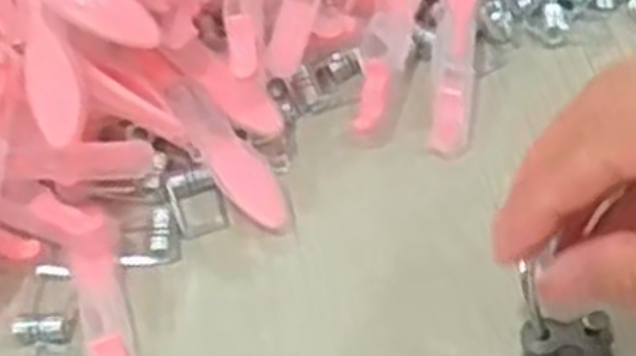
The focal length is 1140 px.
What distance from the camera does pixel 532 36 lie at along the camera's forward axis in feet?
1.197

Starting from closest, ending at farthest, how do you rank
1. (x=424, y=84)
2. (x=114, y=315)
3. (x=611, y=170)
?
1. (x=611, y=170)
2. (x=114, y=315)
3. (x=424, y=84)

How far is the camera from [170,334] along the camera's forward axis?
31.9cm

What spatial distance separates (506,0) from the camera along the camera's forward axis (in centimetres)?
36.6

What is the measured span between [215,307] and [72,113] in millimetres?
64

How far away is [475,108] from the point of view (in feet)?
1.138

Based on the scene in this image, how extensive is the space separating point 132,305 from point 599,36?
16.6 cm

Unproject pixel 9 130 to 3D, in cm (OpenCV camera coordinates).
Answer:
(-8.4, -1.3, 33.2)

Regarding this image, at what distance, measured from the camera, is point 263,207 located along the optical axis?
33.5 cm

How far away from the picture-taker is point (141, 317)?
324 millimetres

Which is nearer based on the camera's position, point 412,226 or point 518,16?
point 412,226

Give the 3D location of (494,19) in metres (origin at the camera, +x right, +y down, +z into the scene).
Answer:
(0.056, -0.051, 0.365)

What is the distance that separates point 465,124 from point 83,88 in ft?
0.357

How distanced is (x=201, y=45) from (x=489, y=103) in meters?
0.089

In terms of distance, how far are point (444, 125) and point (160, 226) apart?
0.289 feet

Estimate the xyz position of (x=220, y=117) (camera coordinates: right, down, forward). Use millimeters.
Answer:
(-28, -17, 342)

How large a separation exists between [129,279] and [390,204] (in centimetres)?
7.6

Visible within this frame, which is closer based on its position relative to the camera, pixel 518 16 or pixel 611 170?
pixel 611 170

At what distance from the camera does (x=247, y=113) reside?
0.344 m

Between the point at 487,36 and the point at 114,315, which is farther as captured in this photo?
the point at 487,36

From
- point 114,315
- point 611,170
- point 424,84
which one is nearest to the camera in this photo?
point 611,170

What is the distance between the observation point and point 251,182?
1.104 ft

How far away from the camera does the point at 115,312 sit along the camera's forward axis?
324 mm
